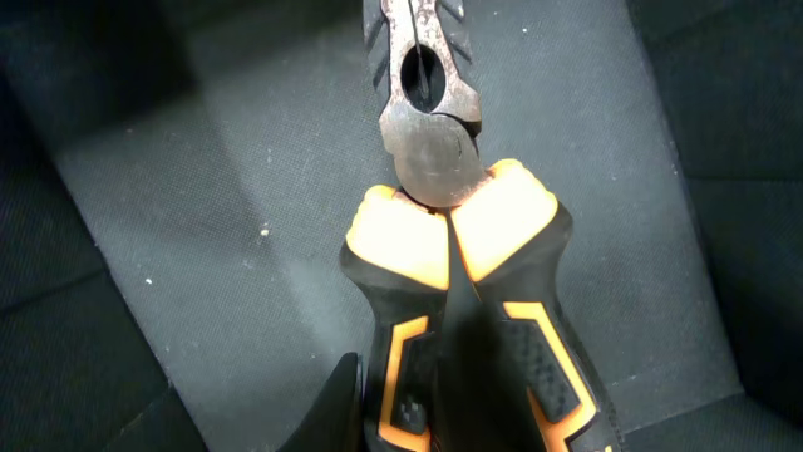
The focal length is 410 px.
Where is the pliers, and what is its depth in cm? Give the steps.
Position in the image: (511, 220)
Edge pixels: (343, 246), (570, 214)
Apparent size = √((570 − 343)² + (246 − 214)²) = 229 px
Actual size ≈ 4.0 cm
Depth = focal length × actual size / apparent size = 410 × 4.0 / 229 = 7.2 cm
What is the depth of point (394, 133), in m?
0.07
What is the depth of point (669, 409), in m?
0.14
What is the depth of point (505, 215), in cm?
6.9
